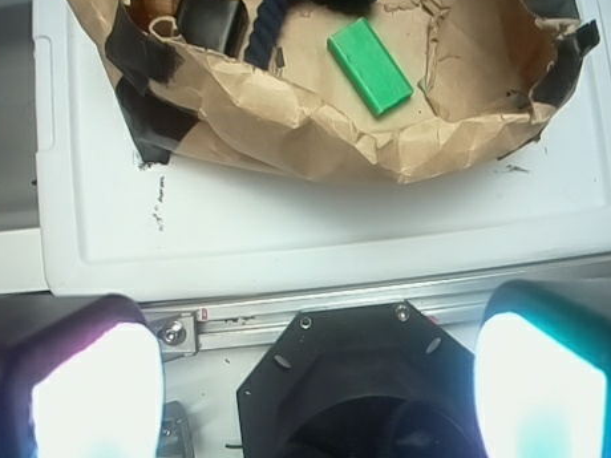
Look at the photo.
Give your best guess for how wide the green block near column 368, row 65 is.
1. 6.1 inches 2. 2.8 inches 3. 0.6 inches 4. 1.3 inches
4
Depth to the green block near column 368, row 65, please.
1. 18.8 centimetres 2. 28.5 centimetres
2
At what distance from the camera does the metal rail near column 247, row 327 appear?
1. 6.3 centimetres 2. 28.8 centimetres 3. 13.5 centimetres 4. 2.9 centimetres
2
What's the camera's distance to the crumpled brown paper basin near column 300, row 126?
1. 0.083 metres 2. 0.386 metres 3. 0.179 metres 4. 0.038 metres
3
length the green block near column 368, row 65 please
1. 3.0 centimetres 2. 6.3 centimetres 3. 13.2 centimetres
2
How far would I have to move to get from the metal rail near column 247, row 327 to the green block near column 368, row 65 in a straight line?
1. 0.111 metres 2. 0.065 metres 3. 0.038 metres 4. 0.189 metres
4
